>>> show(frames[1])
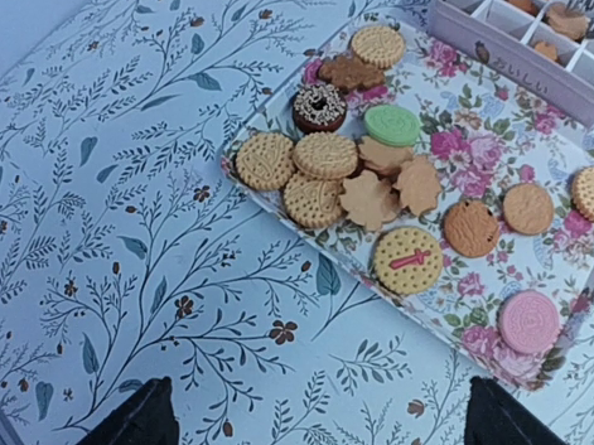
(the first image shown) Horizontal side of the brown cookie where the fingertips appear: left
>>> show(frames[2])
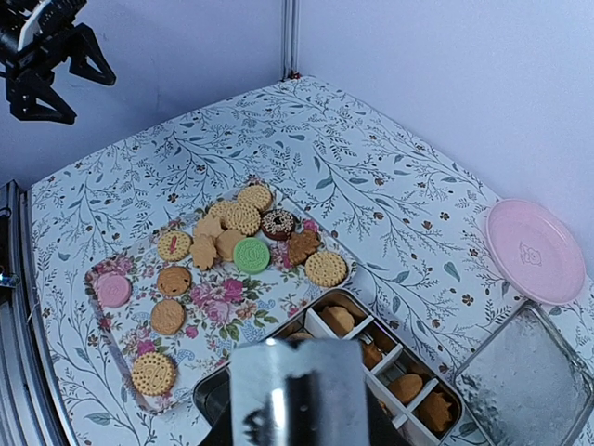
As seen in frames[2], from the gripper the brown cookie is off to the left.
